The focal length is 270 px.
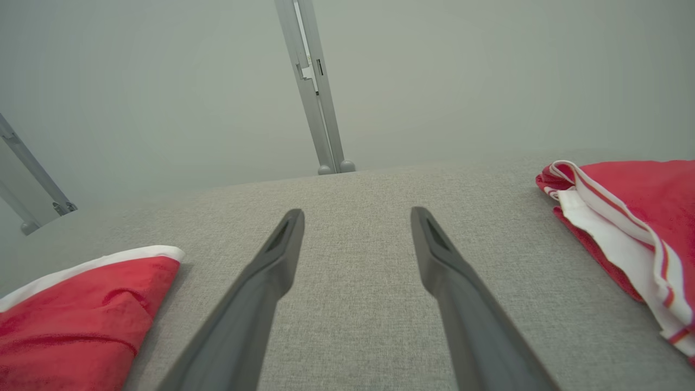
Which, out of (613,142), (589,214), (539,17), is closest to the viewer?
(589,214)

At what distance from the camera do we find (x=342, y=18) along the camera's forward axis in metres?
0.56

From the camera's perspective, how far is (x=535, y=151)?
37.4 centimetres

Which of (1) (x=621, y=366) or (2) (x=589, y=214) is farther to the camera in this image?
(2) (x=589, y=214)

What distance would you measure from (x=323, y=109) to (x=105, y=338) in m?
0.60

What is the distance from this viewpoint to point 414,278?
0.722ft

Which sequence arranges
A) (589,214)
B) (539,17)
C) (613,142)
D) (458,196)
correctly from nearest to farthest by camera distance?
(589,214)
(458,196)
(539,17)
(613,142)

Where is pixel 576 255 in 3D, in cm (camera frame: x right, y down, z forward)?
(18.2, 4.9, 21.2)

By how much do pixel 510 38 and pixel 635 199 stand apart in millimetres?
485

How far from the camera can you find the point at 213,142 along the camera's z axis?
75.5 cm

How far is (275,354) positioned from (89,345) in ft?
0.41

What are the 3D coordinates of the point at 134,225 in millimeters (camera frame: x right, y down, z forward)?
(-321, 46, 393)

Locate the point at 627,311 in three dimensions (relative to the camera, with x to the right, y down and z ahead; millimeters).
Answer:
(183, 78, 169)

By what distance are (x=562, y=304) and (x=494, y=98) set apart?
564 millimetres

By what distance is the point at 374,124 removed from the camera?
2.255 feet

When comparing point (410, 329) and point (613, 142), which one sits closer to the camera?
point (410, 329)

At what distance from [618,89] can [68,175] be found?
159.7 centimetres

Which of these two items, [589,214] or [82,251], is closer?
[589,214]

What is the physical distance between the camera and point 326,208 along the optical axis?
0.33 metres

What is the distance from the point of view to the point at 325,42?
59.6 centimetres

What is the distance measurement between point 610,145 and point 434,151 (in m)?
0.42

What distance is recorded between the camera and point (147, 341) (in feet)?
0.70

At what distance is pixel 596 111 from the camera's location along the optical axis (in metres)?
0.61
